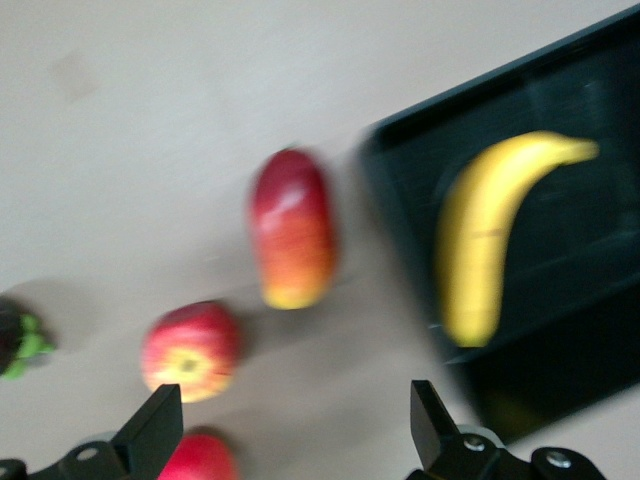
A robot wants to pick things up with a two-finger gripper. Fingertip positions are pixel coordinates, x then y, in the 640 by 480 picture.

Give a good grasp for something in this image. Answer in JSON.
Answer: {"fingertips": [[242, 237], [347, 219]]}

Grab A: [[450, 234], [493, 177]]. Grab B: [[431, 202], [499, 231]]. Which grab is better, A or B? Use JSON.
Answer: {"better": "B", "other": "too_narrow"}

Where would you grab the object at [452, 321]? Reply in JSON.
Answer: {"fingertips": [[417, 259], [504, 228]]}

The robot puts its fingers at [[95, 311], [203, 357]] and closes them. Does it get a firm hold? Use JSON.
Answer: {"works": false, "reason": "finger_hits_object"}

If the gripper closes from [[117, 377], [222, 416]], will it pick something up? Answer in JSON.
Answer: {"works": false, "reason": "misses"}

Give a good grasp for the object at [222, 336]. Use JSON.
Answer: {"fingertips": [[142, 322], [247, 365]]}

